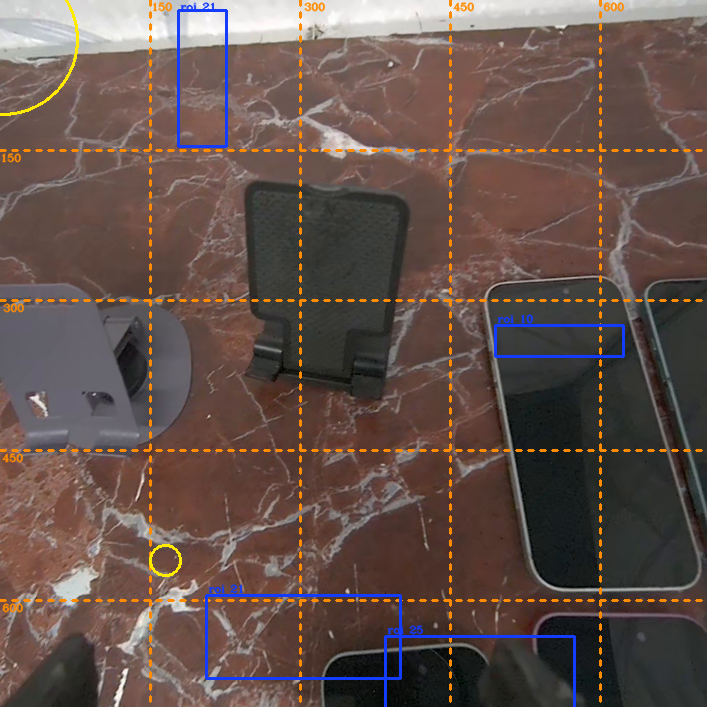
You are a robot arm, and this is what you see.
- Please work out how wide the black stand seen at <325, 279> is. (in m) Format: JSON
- {"value_m": 0.068}
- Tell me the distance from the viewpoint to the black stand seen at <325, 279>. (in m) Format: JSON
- {"value_m": 0.232}
